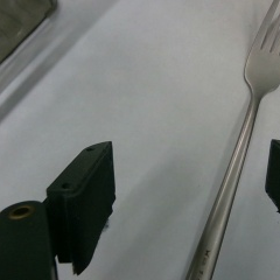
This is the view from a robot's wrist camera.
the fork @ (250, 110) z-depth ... 143 mm
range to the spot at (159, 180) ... 143 mm
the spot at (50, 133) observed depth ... 156 mm
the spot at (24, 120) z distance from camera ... 160 mm
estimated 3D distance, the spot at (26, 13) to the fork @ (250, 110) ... 141 mm
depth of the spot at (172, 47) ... 156 mm
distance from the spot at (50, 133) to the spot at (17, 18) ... 67 mm
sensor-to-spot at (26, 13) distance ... 153 mm
